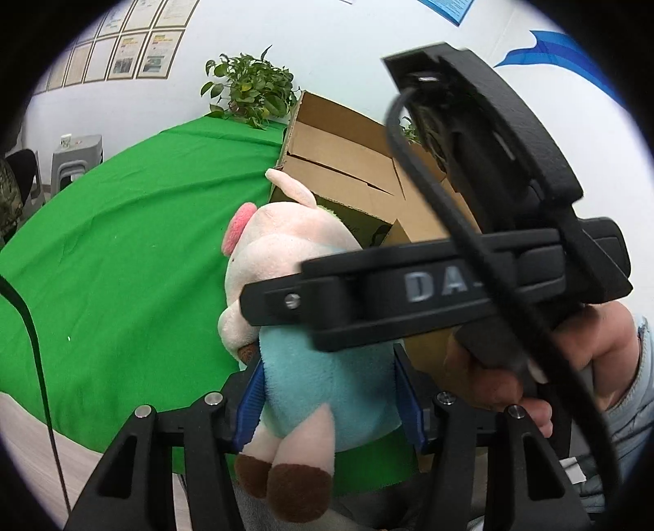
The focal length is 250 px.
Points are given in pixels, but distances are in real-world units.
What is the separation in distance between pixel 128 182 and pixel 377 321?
1.221 ft

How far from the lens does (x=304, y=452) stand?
76 mm

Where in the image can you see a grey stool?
[78, 159]

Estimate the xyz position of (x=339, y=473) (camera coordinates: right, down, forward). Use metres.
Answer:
(0.007, 0.127, 0.132)

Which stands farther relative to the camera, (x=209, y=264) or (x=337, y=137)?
(x=337, y=137)

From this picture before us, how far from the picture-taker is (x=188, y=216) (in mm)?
249

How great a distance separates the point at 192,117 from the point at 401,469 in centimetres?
152.9

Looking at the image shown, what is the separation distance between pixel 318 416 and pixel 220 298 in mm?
142

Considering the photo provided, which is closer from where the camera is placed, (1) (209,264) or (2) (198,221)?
(1) (209,264)

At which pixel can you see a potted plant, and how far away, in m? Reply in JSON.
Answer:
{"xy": [252, 89], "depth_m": 0.764}

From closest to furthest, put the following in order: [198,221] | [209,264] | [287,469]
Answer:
[287,469] < [209,264] < [198,221]

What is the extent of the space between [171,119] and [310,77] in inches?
30.77

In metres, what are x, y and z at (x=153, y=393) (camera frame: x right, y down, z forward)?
(-0.111, 0.070, 0.119)

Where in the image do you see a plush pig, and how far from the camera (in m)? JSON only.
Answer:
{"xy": [310, 360], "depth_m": 0.097}

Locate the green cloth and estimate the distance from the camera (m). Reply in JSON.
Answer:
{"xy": [123, 245], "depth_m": 0.180}

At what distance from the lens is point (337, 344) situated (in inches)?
2.45

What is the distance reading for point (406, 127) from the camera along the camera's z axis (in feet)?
3.750

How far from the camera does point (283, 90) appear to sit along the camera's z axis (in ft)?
2.757

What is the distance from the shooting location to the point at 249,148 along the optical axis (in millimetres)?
502

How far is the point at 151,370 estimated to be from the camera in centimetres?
12.8

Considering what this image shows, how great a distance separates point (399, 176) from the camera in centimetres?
52.0
